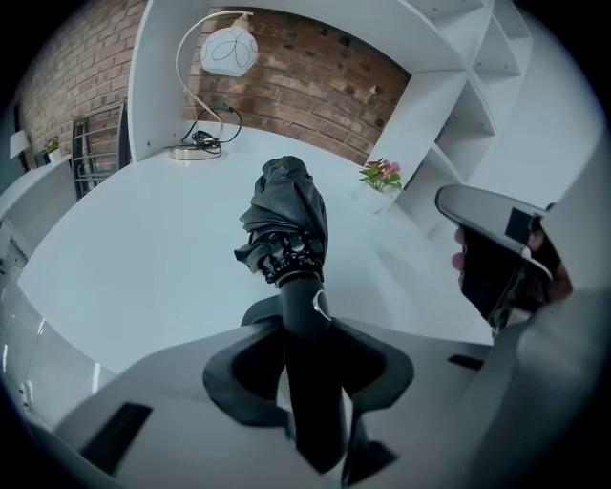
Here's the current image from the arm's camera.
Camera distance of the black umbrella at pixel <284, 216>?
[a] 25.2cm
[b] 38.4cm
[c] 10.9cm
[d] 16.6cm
[c]

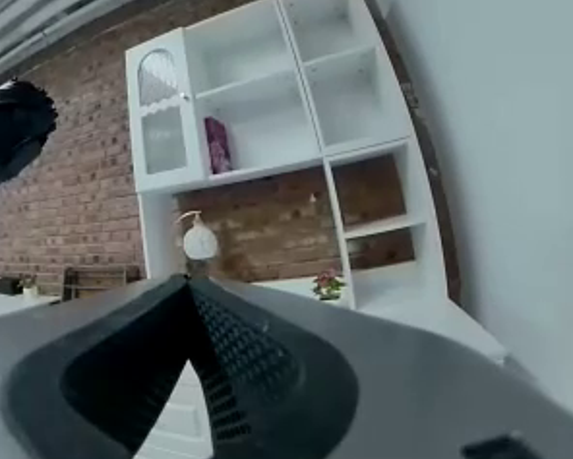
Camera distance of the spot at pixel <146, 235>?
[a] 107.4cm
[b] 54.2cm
[a]

